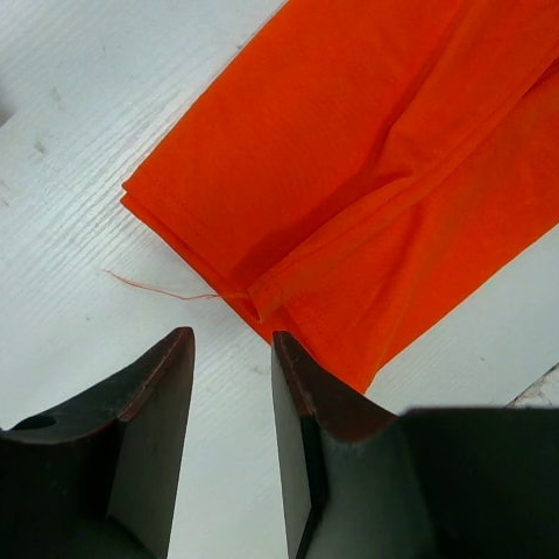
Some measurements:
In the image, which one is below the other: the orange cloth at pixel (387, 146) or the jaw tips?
In the image, the jaw tips are below the orange cloth at pixel (387, 146).
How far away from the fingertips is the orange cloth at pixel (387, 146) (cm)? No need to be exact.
Around 17 centimeters to the orange cloth at pixel (387, 146).
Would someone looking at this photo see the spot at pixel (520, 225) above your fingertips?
Yes.
